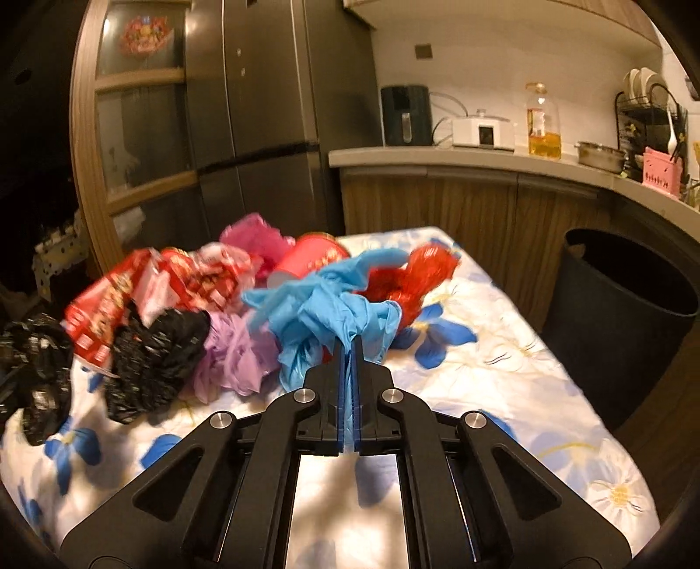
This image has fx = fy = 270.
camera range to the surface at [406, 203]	84.3 cm
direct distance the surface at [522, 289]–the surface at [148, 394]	97.2 cm
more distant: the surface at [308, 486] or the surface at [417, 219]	the surface at [417, 219]
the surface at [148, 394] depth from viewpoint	14.0 cm
